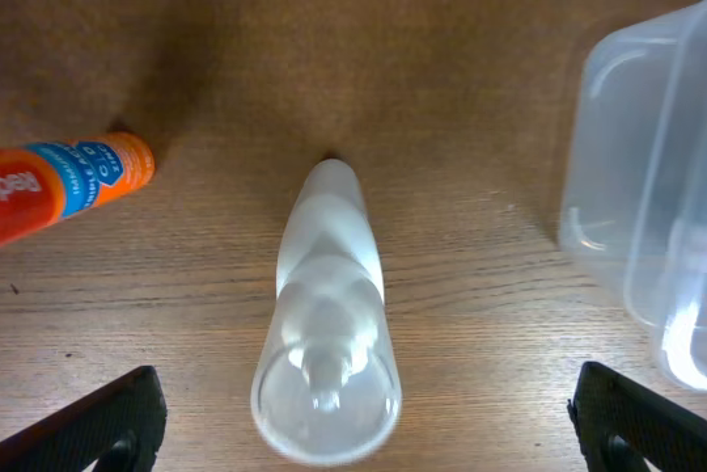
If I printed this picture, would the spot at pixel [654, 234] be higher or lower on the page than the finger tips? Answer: The spot at pixel [654, 234] is higher in the picture.
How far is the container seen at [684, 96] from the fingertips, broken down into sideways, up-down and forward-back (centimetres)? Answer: The gripper-frame move from the fingertips to the container seen at [684, 96] is 15.4 centimetres right, 4.3 centimetres up and 14.7 centimetres forward.
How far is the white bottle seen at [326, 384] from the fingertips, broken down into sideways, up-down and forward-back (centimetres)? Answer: The gripper-frame move from the fingertips to the white bottle seen at [326, 384] is 0.8 centimetres left, 1.0 centimetres up and 0.9 centimetres back.
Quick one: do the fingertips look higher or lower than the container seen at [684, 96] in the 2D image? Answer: The fingertips are lower in the 2D image.
